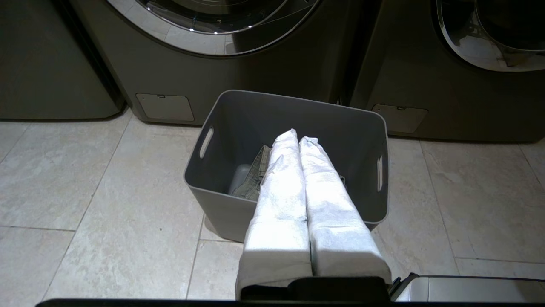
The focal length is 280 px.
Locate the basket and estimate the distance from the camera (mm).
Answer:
[221, 209], 525 mm

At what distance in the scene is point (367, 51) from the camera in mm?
698

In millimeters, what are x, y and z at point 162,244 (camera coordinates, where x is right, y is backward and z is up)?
(-287, -709, -232)

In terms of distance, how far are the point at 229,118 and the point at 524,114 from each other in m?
0.84

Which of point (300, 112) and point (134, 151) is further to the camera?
point (134, 151)

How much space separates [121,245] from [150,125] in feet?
1.32

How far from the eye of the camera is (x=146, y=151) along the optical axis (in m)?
0.88

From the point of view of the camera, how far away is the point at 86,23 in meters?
0.65

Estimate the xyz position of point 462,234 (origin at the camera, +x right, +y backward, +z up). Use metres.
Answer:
(0.513, -0.739, -0.216)

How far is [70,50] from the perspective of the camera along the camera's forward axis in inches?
28.56

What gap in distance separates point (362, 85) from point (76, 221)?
2.857 feet

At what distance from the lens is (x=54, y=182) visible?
80.7 centimetres

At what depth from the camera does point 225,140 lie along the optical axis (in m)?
0.69

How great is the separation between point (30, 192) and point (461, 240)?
3.967ft

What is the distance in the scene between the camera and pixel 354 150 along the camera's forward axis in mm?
687

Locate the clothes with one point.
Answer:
(253, 181)

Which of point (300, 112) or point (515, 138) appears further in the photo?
point (515, 138)

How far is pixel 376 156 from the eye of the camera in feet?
1.91
